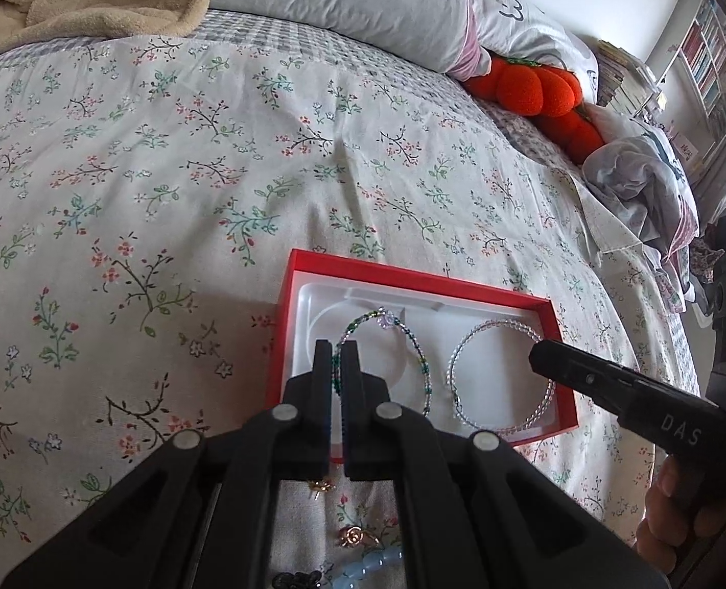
sensor-to-orange pumpkin plush @ (532, 88) distance ... 0.546 metres
estimated depth of the point at (435, 14) ... 0.408 metres
the red box @ (410, 279) depth (from camera) ... 0.164 metres
